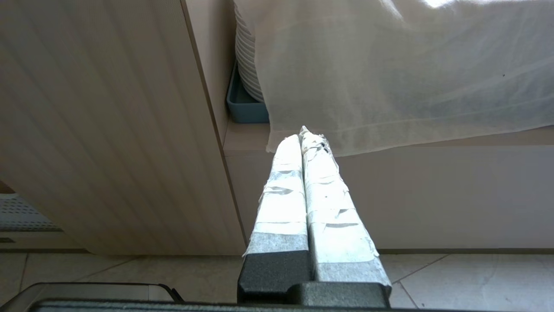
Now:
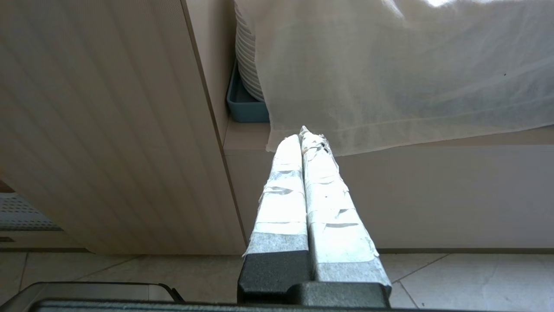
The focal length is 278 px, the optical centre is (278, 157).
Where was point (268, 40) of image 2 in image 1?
[268, 41]
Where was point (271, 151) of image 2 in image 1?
[271, 152]
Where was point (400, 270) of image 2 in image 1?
[400, 271]
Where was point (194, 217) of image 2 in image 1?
[194, 218]
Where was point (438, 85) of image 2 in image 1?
[437, 85]
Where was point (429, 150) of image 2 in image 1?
[429, 150]
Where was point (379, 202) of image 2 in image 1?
[379, 202]
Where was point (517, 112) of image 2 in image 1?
[516, 112]
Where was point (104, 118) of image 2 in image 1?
[105, 119]
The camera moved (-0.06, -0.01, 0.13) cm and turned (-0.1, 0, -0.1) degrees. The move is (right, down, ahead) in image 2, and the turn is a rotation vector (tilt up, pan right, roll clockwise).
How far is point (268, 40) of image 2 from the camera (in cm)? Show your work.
Same point in image 1: (268, 41)
Lens distortion: small
Corrected for the turn = (268, 41) rotated by (0.1, 0, 0.1) degrees = (268, 40)
Shift in x = 268 − 268 = 0 px, too small to triangulate
Depth ≈ 37.7 cm
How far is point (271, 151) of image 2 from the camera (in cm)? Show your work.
Same point in image 1: (271, 152)
Lens distortion: small
Corrected for the turn = (271, 152) rotated by (0.1, 0, 0.1) degrees = (271, 152)
Shift in y = 152 − 151 = 1 px, too small to triangulate
Depth ≈ 43.7 cm
